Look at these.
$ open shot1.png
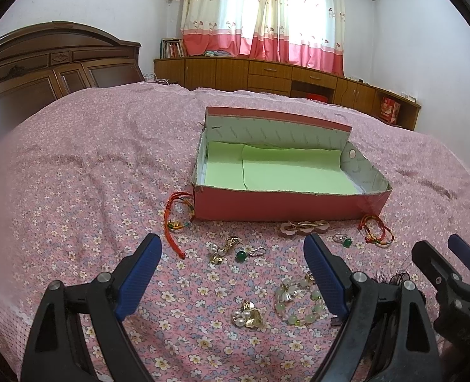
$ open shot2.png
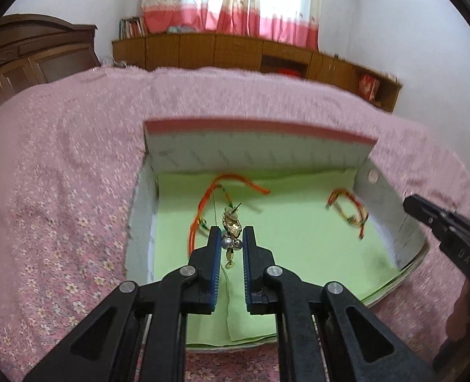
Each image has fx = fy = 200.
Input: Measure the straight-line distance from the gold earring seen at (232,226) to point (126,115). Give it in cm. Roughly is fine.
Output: 34
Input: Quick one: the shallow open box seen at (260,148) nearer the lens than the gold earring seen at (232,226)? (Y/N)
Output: N.
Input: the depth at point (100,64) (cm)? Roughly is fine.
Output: 102
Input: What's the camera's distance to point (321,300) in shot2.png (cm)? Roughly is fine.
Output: 6
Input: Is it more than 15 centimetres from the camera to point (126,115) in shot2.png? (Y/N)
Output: Y.
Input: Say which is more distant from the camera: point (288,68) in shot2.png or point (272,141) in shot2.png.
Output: point (288,68) in shot2.png
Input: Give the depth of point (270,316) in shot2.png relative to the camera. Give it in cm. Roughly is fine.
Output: 13
